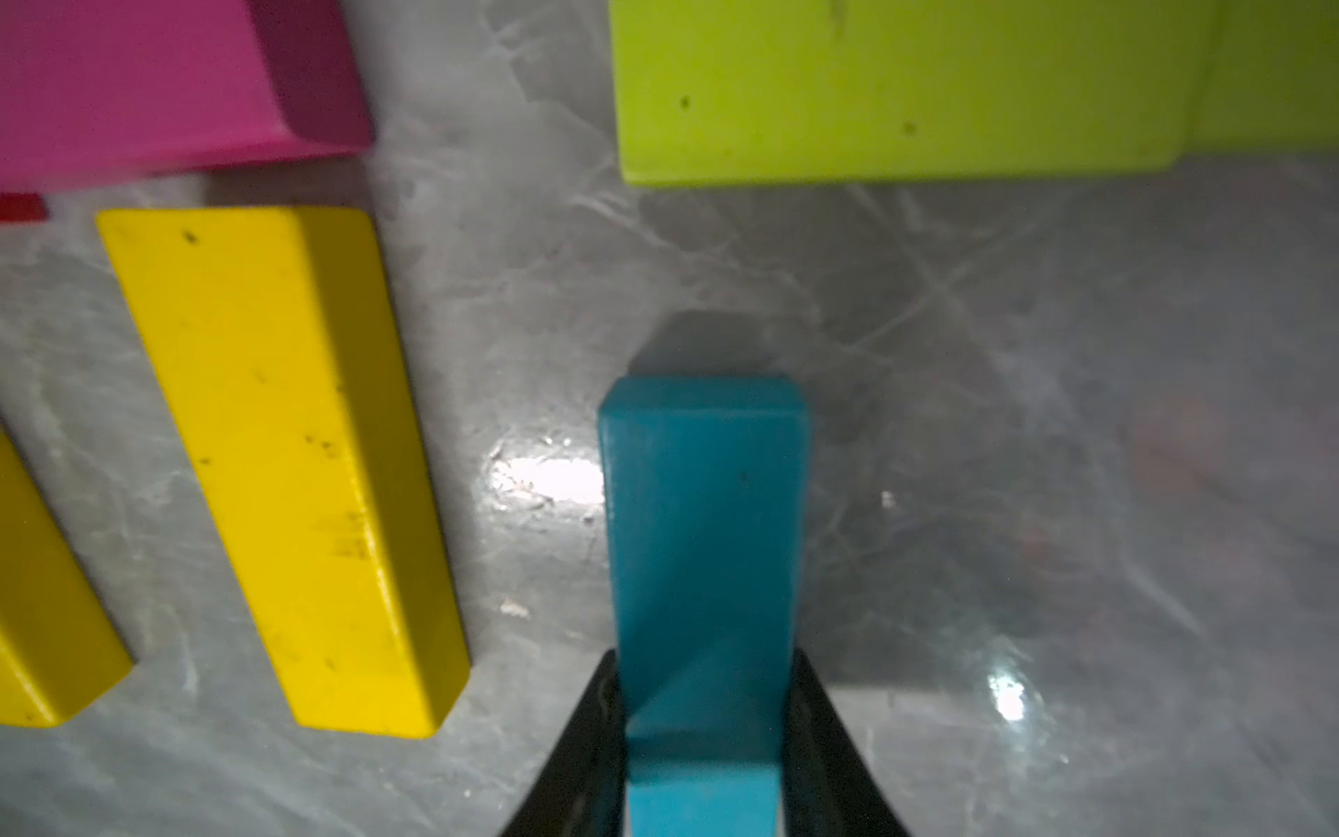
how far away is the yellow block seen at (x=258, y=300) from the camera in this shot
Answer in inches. 2.6in.
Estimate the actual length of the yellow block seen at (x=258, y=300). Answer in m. 0.090m.
